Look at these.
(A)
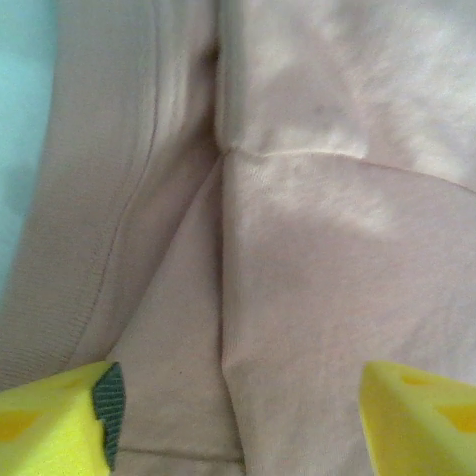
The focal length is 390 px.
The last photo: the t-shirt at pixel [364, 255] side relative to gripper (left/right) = right
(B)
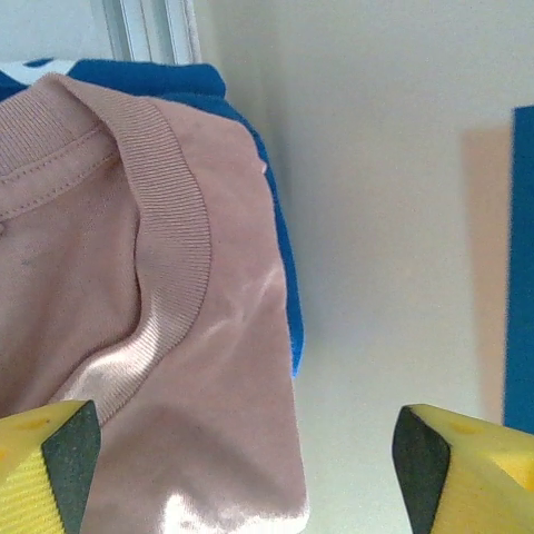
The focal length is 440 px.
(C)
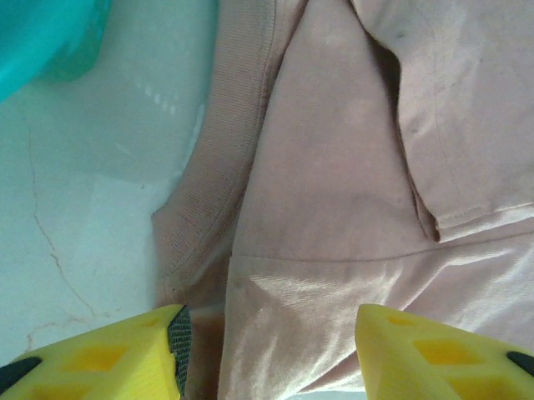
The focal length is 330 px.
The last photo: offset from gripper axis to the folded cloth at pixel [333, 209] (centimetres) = 2.9 right and 0.2 up
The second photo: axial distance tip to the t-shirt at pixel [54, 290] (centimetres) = 4.7
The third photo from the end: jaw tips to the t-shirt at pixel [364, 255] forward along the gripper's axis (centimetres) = 4.9
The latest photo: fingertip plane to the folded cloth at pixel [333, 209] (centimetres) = 6.6
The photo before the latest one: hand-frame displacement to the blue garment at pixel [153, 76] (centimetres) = 3.6 left, 6.3 up and 11.4 forward
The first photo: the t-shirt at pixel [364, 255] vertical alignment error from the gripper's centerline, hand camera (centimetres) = 0.8 up
